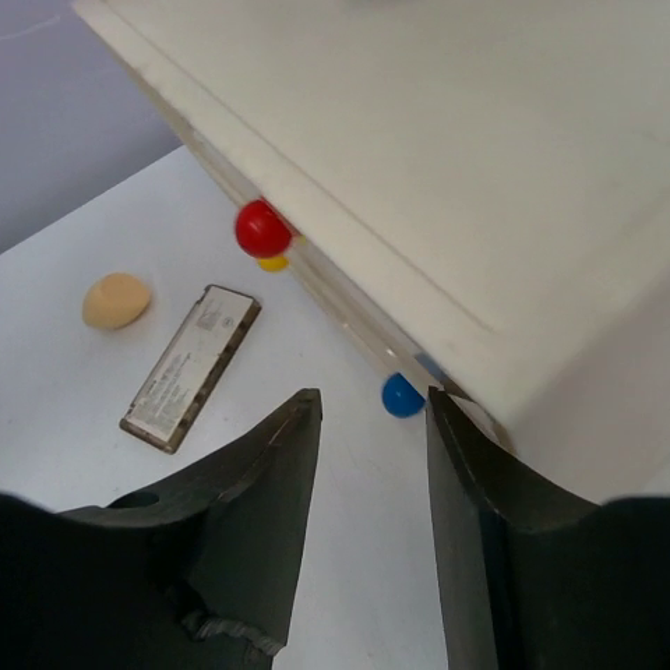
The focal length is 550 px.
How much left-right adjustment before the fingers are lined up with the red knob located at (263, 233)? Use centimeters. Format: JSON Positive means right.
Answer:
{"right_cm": -3.4}
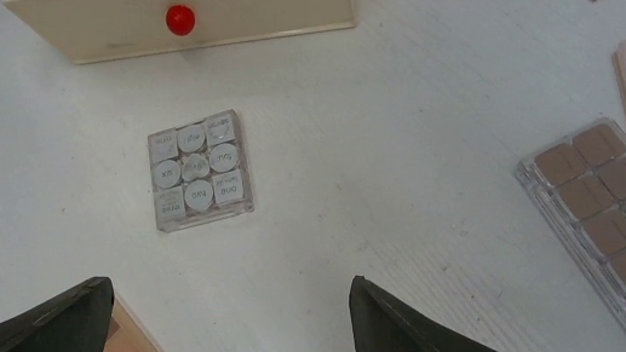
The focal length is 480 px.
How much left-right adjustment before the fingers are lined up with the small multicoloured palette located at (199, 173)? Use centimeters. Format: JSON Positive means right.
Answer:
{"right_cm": -2.8}
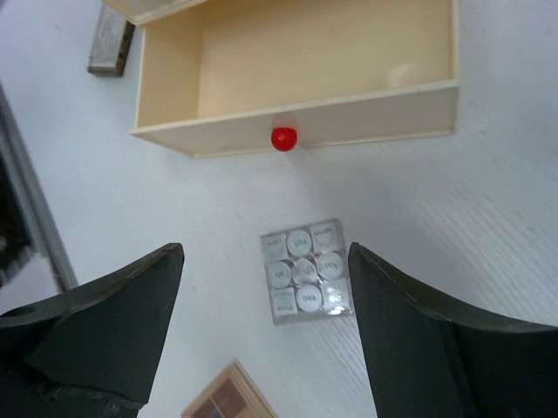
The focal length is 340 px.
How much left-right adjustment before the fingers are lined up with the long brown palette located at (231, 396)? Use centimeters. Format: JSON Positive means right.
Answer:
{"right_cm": -3.2}
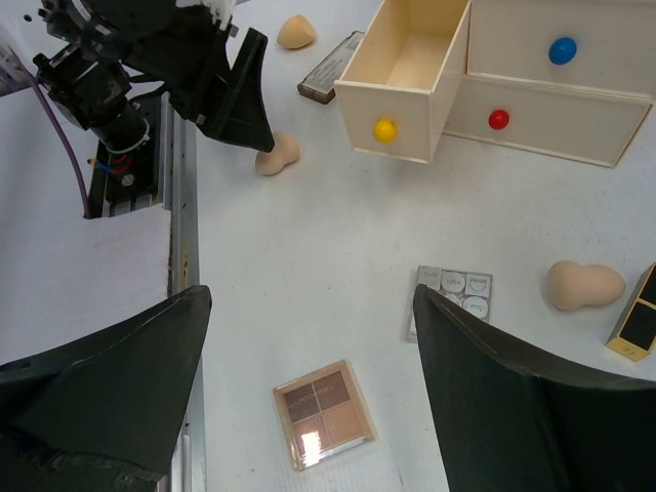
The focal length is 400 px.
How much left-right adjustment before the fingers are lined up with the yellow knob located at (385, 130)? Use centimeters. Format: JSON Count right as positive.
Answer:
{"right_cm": 5.0}
